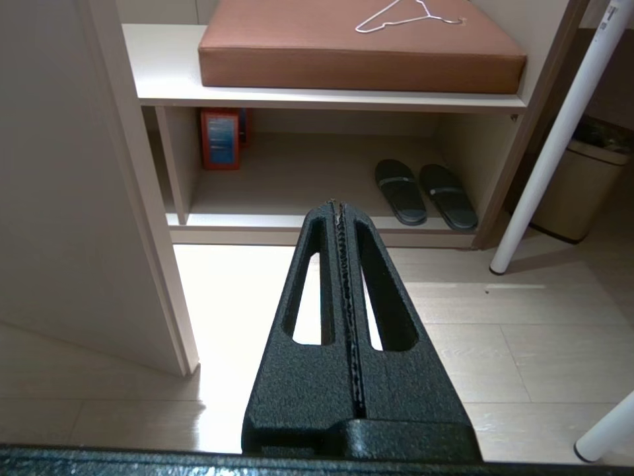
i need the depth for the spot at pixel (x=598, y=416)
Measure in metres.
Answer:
0.848m.
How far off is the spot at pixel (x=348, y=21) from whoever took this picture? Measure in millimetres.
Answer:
965mm.
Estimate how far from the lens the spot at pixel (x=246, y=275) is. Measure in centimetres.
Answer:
106.6cm.
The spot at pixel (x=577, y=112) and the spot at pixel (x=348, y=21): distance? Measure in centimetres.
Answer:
50.8cm.
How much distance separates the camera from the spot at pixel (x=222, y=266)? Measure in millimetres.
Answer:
1079mm.
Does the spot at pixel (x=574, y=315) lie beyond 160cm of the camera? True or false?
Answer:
False.
